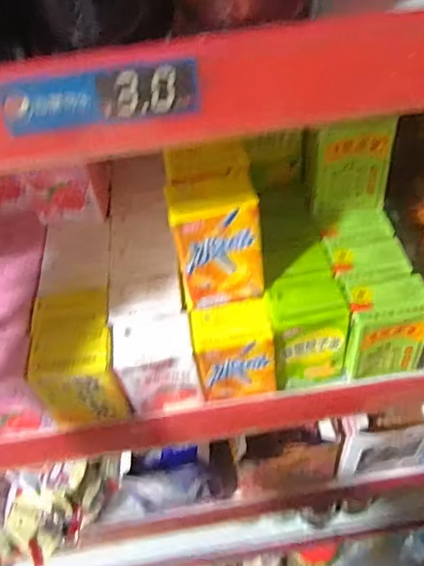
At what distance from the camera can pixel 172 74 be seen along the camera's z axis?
20.3cm

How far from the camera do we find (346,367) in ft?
1.591

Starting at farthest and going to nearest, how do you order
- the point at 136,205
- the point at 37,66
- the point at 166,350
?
the point at 136,205, the point at 166,350, the point at 37,66

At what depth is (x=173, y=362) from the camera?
1.397ft

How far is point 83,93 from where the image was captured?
205 millimetres

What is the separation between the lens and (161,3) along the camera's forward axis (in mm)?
208

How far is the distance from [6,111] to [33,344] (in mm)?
265

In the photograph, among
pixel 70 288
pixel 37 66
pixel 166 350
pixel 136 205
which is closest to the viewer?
pixel 37 66

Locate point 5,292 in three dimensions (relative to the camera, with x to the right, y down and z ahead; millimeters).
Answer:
(-186, 5, 472)

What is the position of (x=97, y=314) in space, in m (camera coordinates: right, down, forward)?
(-0.098, 0.024, 0.448)

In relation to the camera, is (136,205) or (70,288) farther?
(136,205)

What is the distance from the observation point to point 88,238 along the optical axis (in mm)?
504

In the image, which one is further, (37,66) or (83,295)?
(83,295)

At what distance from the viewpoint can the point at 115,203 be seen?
52.9cm

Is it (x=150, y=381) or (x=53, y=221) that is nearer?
(x=150, y=381)

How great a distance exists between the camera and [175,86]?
0.206 m

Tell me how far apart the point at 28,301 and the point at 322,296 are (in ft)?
0.842

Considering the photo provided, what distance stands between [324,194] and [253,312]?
13.3 cm

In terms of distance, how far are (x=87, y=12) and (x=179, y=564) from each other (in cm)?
100.8

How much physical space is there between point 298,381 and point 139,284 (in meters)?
0.174

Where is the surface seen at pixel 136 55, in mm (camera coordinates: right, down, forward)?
(-30, -91, 200)

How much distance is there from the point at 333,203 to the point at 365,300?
10.5 cm

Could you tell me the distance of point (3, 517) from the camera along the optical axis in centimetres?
68.5
